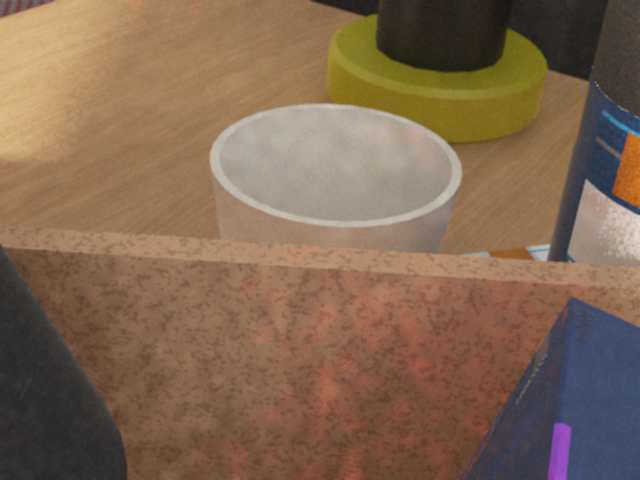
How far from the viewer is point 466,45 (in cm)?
53.0

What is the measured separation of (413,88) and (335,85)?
0.060 meters

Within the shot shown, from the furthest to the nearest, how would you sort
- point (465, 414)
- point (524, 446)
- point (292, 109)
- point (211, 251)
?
point (292, 109)
point (465, 414)
point (211, 251)
point (524, 446)

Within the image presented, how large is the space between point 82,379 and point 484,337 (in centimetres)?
10.4

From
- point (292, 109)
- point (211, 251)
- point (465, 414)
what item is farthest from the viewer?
point (292, 109)

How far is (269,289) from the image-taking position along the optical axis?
0.222 meters

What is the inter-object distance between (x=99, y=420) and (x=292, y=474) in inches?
4.00

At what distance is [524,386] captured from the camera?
191 mm

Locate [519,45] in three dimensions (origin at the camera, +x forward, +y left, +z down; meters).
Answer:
(0.580, -0.127, -0.124)

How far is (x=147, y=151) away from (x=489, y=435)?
0.345 m

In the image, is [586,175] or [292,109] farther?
[292,109]

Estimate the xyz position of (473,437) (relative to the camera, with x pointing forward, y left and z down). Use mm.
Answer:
(247, -42, 54)

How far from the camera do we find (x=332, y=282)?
22.0cm

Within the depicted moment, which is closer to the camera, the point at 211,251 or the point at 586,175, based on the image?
the point at 211,251

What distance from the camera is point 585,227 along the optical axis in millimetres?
254

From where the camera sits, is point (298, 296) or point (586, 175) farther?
point (586, 175)

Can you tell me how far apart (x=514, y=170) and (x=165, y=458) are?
12.49 inches

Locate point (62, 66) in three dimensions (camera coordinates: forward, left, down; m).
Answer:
(0.598, 0.169, -0.114)

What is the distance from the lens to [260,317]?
22.7 cm

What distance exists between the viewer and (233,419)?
0.809 feet

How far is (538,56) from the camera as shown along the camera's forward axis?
56.6cm

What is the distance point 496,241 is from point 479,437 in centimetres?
21.6

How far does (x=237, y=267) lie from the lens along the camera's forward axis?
0.219 metres
